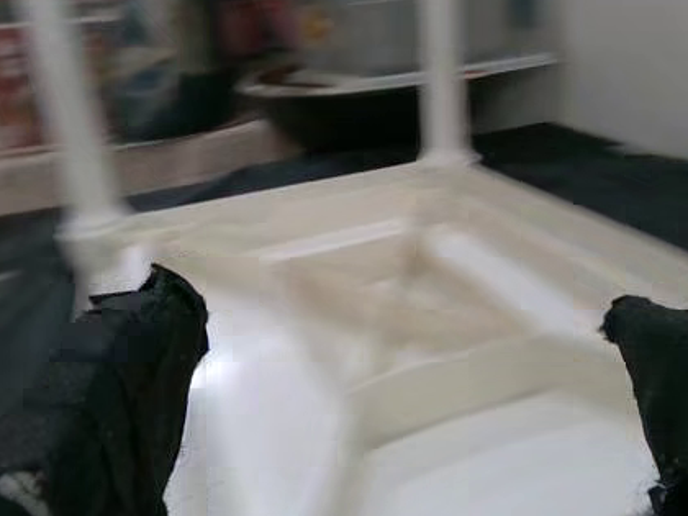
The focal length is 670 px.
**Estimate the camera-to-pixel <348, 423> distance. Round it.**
Maybe 31 cm.

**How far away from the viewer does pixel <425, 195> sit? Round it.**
About 58 cm from the camera.

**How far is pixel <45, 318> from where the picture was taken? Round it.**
Looks like 48 cm.

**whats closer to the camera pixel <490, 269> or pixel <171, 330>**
Pixel <171, 330> is in front.

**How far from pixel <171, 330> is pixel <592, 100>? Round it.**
Just about 80 cm.

